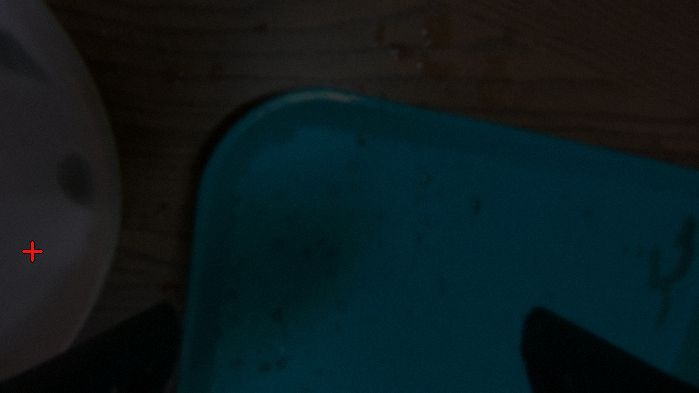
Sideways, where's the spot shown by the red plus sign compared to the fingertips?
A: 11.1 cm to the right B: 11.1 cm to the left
B: 11.1 cm to the left
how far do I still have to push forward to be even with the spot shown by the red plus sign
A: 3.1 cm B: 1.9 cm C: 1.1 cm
A: 3.1 cm
